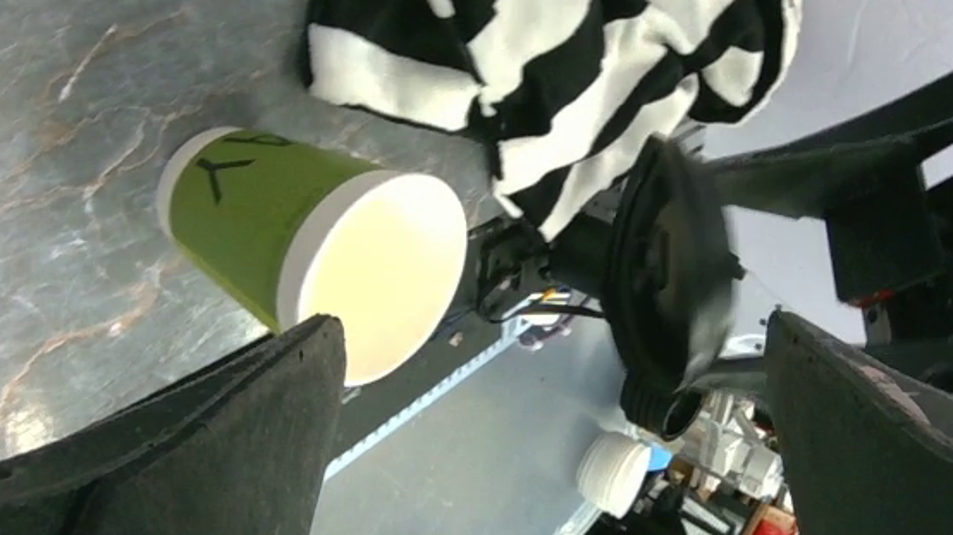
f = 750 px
(1) State the lateral offset of the green cup with respect to the gripper tips.
Solution: 77 mm to the left
(2) What's the along-axis gap between the gripper tips and the green cup?
Solution: 80 mm
